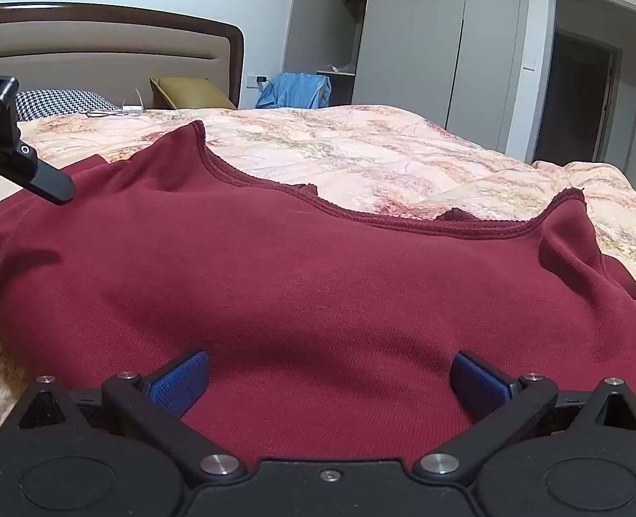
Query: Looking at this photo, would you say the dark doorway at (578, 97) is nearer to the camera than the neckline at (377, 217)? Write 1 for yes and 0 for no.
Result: 0
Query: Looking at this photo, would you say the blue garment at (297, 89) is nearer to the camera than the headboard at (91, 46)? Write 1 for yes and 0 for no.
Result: 0
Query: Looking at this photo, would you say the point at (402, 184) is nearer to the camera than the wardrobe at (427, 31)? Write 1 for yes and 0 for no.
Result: 1
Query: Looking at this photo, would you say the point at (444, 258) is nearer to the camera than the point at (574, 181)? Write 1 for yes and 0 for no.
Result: 1
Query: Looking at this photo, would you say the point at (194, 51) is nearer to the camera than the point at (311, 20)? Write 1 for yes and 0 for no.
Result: 1
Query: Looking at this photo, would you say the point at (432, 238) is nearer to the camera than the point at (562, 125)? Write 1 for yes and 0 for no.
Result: 1
